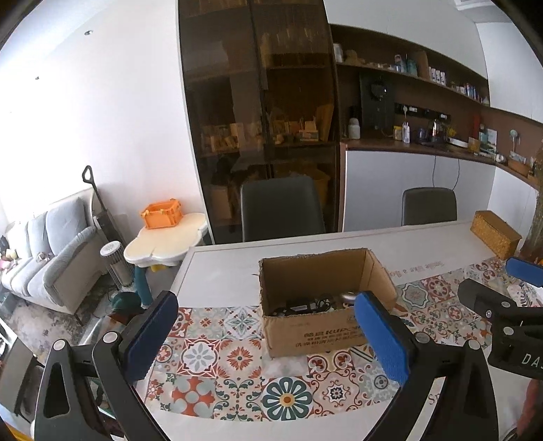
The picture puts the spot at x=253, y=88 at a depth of 1018 millimetres.
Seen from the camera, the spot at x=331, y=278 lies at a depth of 459 millimetres.
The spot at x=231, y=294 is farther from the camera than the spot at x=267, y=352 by 160 millimetres.
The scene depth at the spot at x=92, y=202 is 1446 millimetres.
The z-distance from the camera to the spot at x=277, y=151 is 1276 millimetres.
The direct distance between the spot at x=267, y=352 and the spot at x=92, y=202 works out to 1981 millimetres.
